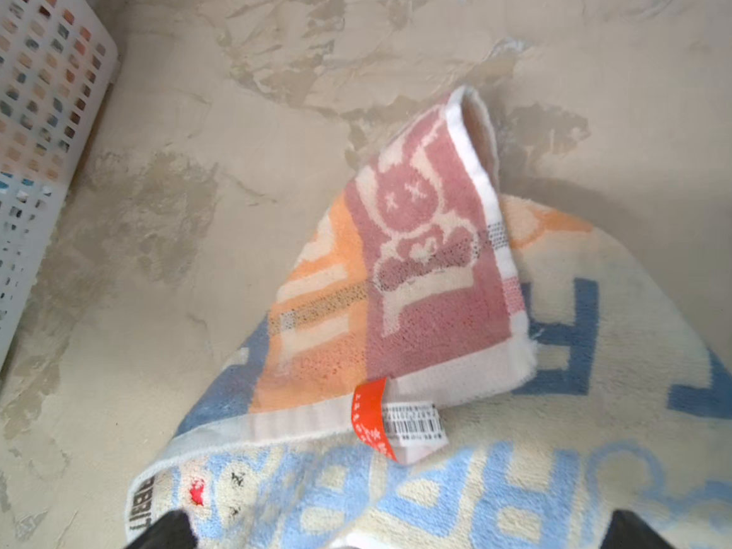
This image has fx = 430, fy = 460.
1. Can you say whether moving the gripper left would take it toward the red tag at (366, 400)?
yes
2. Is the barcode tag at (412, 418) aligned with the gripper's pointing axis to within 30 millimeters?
yes
